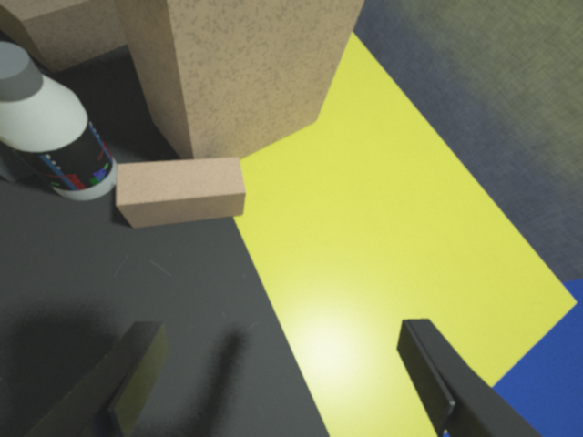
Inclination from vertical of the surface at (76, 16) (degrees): 0
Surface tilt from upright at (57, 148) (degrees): 1
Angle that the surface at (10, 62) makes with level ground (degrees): 0
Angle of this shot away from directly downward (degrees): 28
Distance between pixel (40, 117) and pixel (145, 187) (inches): 3
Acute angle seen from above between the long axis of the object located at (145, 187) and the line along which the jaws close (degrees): 13
